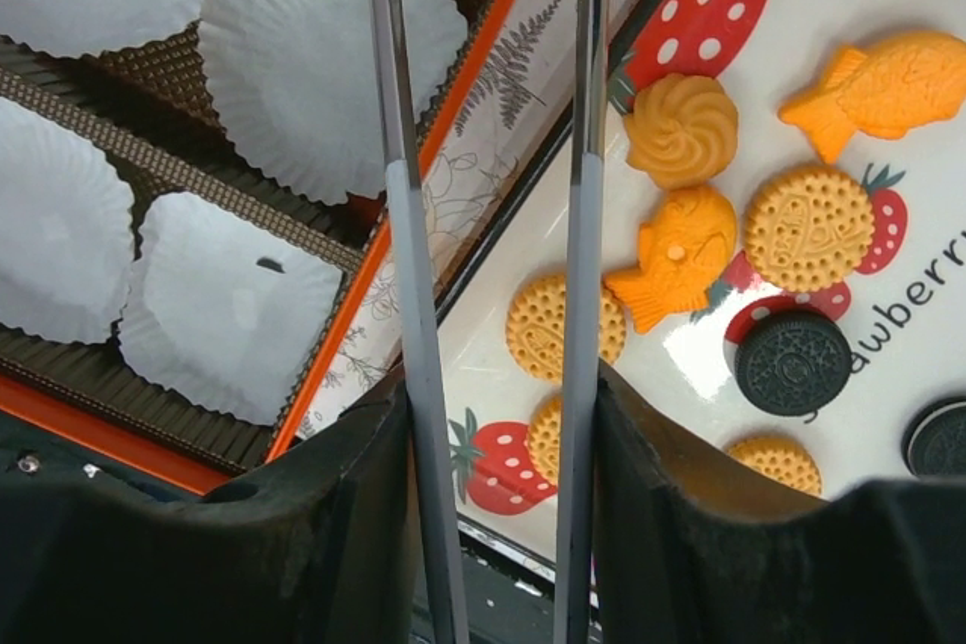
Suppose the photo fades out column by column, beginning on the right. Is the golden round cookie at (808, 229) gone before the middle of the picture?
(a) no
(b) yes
(b)
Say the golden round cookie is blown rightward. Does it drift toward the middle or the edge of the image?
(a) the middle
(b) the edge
(b)
